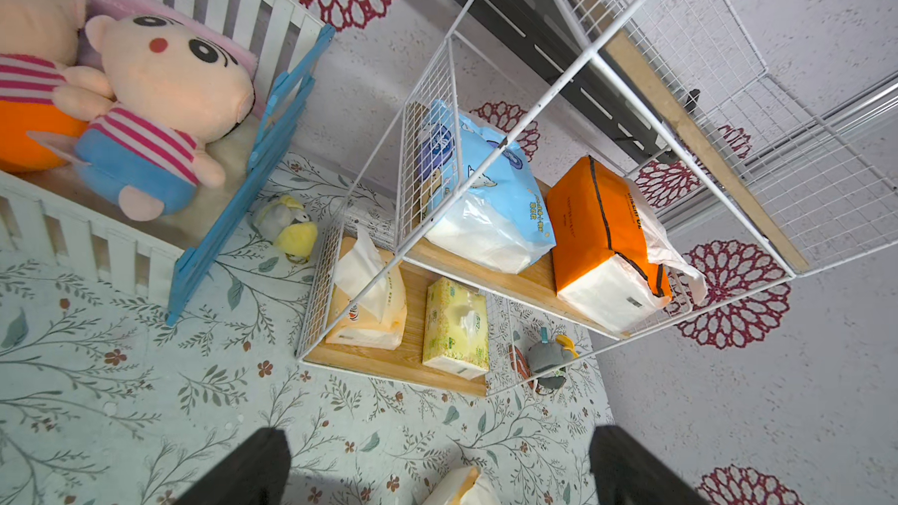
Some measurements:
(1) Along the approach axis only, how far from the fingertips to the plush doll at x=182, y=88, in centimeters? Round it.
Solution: ~26 cm
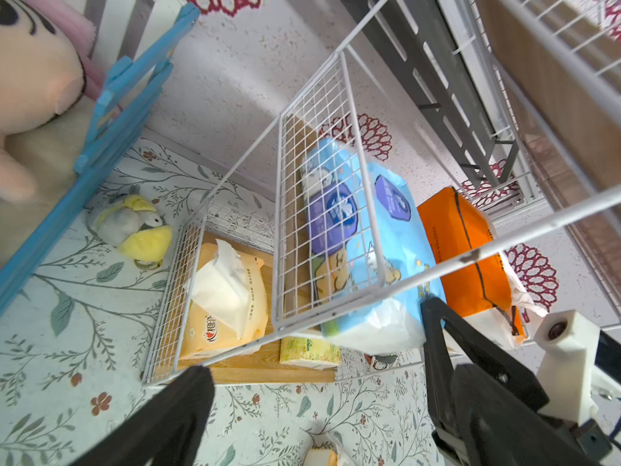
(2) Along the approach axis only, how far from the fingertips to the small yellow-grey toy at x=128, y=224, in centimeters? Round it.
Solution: ~19 cm
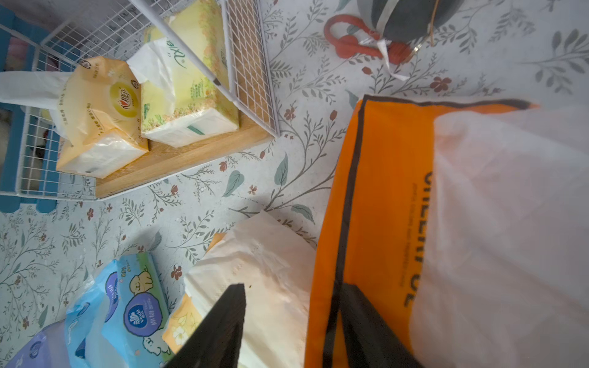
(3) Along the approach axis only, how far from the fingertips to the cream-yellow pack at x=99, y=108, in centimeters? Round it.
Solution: ~18 cm
